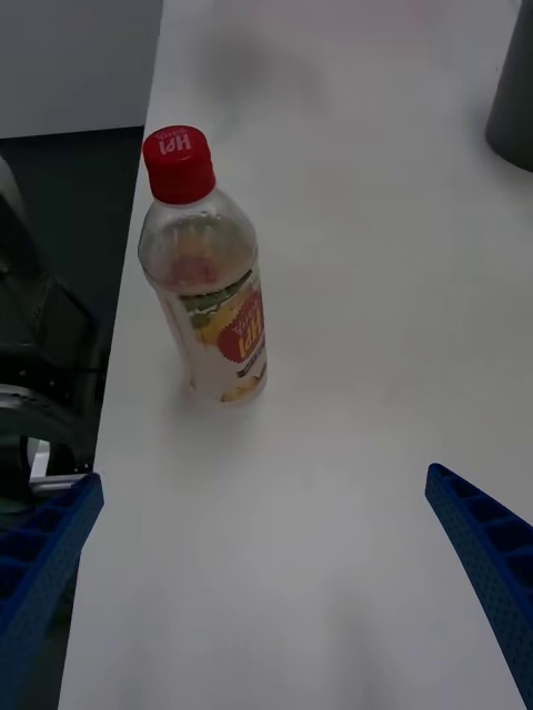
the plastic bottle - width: 6 cm
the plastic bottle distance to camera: 23 cm
